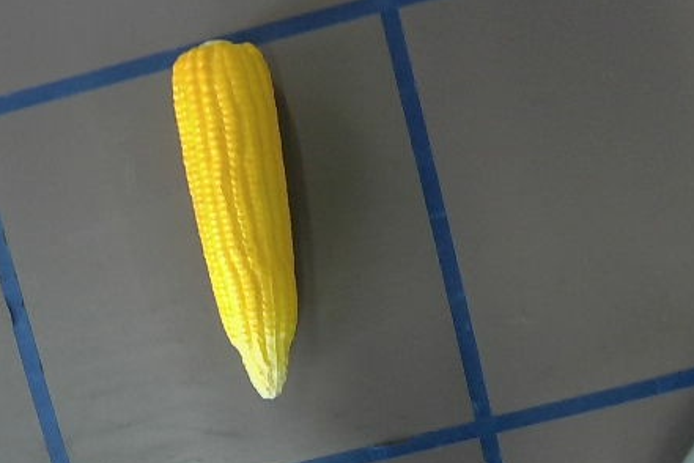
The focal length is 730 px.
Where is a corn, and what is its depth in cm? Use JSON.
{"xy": [224, 98], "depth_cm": 36.0}
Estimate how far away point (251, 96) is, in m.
0.361
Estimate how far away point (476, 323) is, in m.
0.405
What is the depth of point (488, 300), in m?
0.403
